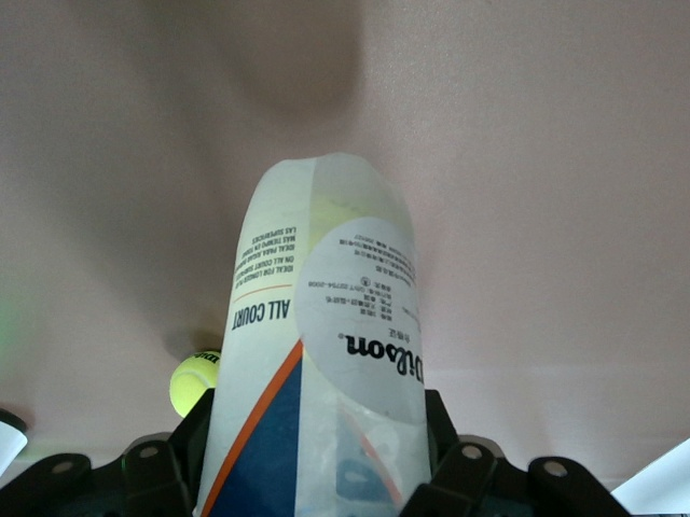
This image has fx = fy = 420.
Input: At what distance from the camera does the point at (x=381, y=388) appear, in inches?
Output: about 4.4 inches
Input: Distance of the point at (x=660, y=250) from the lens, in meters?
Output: about 0.326 meters
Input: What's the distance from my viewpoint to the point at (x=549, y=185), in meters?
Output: about 0.279 meters
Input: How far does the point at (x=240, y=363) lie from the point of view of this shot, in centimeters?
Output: about 11.8 centimeters
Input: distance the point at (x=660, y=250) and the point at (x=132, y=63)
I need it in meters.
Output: about 0.387 meters
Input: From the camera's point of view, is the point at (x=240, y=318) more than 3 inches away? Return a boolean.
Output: true
